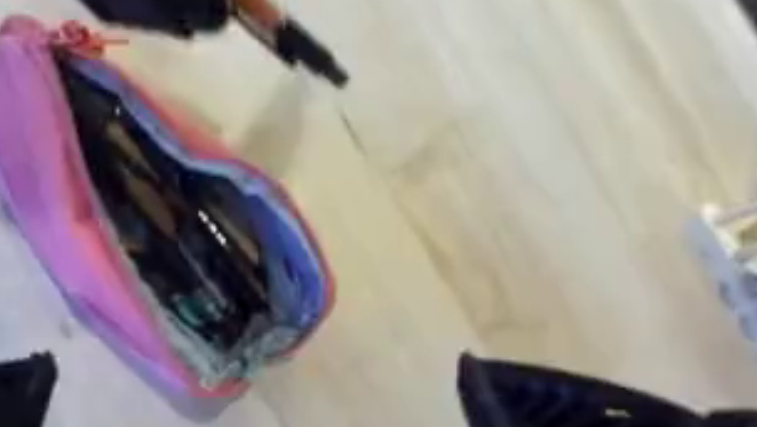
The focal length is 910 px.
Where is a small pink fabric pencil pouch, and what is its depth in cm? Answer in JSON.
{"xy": [170, 237], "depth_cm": 48.6}
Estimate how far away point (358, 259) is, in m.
0.545
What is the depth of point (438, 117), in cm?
57.5
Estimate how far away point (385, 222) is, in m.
0.554
